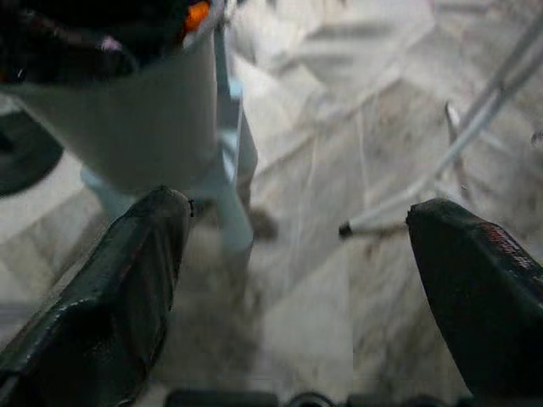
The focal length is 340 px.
Input: From where the camera sits, does the point at column 288, row 102 lie nearer than the point at column 398, row 294?
Output: no
Input: From where the camera sits, does the point at column 399, row 68 lie nearer than the point at column 181, row 197?
Output: no
Input: From where the camera sits, does the point at column 231, row 338 lie nearer than the point at column 308, row 59?
Output: yes
Input: Estimate the distance between the camera and the point at column 355, row 317. (Unit: millimeters) Number only.
Output: 815
Input: Based on this photo, what's the distance between the point at column 398, row 294 and the point at column 399, row 68 (millimeters)? Number only.
Output: 789
Input: How far is it from the point at column 308, row 59 over to the point at column 288, row 102 (millimeters)? Number only.
Output: 214
Input: Tell me how far it is between the point at column 231, row 338 and the point at column 355, row 317. (Unit: millimeters) Number only.
Output: 295
